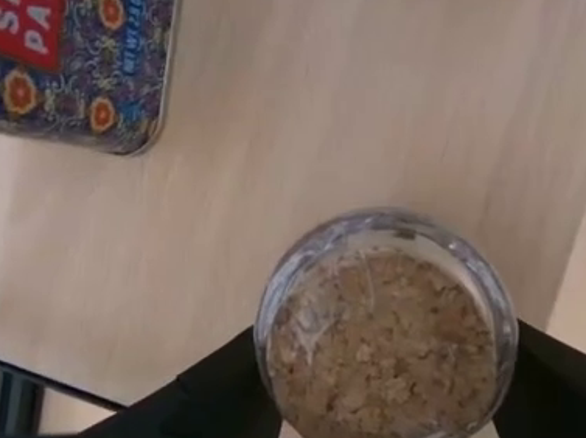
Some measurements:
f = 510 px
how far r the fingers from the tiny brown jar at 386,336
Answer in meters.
0.036 m

